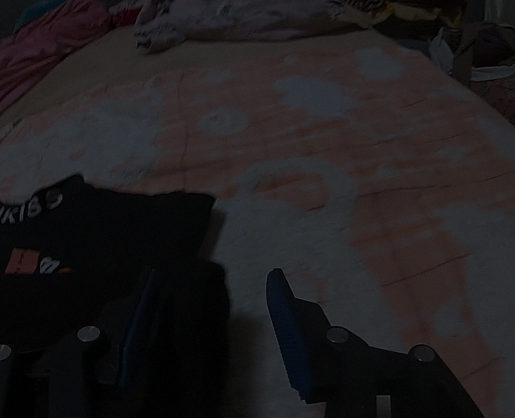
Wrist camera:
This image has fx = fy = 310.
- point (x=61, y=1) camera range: 1199 mm
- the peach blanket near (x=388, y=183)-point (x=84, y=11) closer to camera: the peach blanket near (x=388, y=183)
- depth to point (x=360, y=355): 72 mm
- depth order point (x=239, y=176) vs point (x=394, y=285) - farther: point (x=239, y=176)
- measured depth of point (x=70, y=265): 192 mm
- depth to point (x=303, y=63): 470 mm
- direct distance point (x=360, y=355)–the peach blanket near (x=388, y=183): 199 mm
